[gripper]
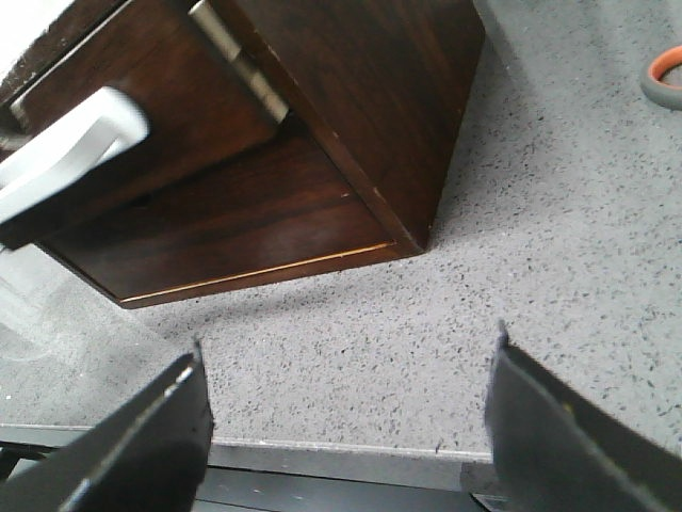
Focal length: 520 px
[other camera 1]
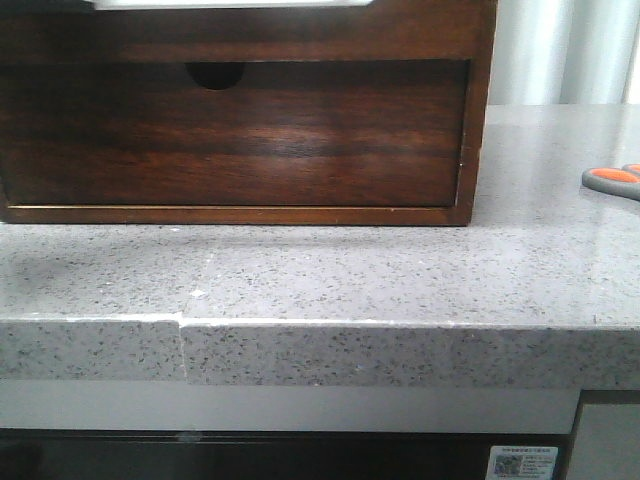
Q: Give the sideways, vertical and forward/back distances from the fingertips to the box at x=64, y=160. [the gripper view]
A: Go 13.2 cm left, 2.0 cm up and 15.2 cm forward.
